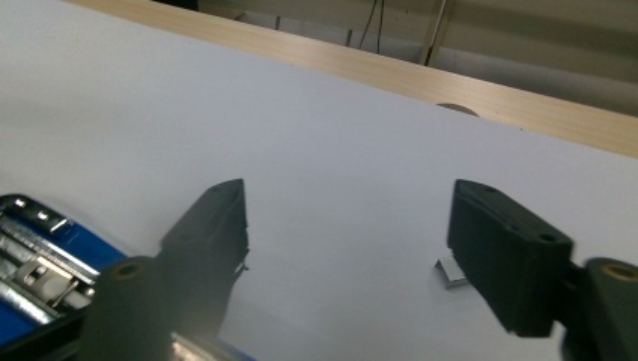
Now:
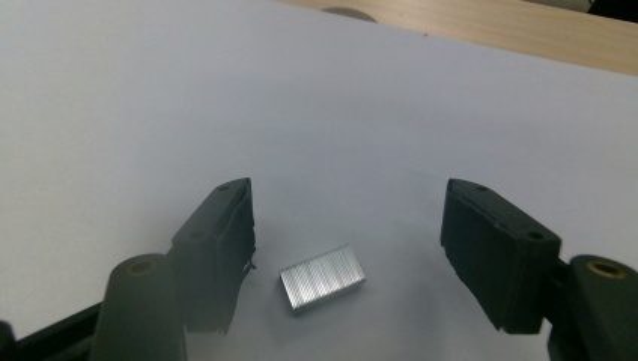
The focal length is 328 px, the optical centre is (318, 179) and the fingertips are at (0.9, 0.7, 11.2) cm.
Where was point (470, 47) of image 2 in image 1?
[556, 141]
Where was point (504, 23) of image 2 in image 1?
[583, 125]
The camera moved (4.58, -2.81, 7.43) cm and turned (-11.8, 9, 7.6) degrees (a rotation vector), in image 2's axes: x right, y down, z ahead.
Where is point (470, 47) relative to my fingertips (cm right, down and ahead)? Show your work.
Same point in image 1: (556, 141)
Lens distortion: small, but there's too little parallax to triangulate reliably
Depth by eye ≈ 17.5 cm
Right of the camera = (x - centre x) × depth / focal length = (470 - 318) × 17.5 / 328 = 8.1 cm
Down from the camera = (y - centre y) × depth / focal length = (47 - 179) × 17.5 / 328 = -7.0 cm
From the fingertips = (right, down, depth) - fingertips = (8.1, -7.0, 17.5) - (0.9, 0.7, 11.2) = (7.2, -7.7, 6.3) cm
Between the fingers? no
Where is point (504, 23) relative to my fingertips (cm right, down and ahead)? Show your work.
Same point in image 1: (583, 125)
Lens distortion: small
With the camera's turn undone = (583, 125) rotated by (11.8, -9, -7.6) degrees = (507, 31)
Parallax in y = 31 - 23 = 8 px, too small to triangulate
Depth by eye ≈ 22.3 cm
Right of the camera ≈ 12.8 cm
Down from the camera ≈ -10.8 cm
From the fingertips = (right, down, depth) - fingertips = (12.8, -10.8, 22.3) - (0.9, 0.7, 11.2) = (11.9, -11.5, 11.1) cm
Between the fingers? no
